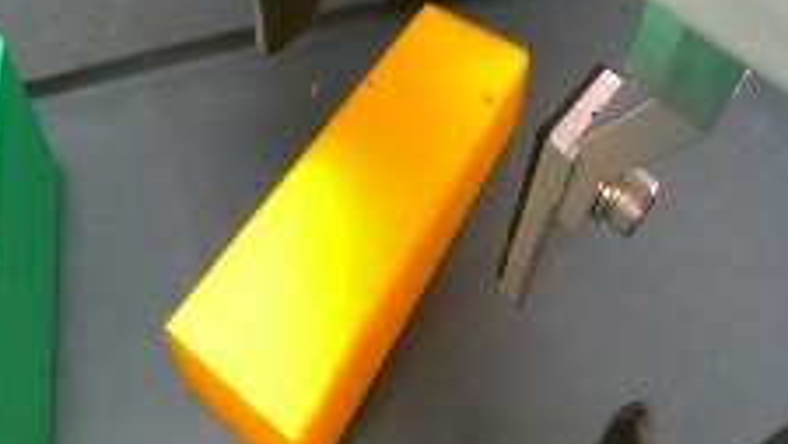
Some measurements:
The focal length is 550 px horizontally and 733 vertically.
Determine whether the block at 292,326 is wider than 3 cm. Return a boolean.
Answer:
True
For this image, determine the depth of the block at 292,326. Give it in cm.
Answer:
15.7 cm
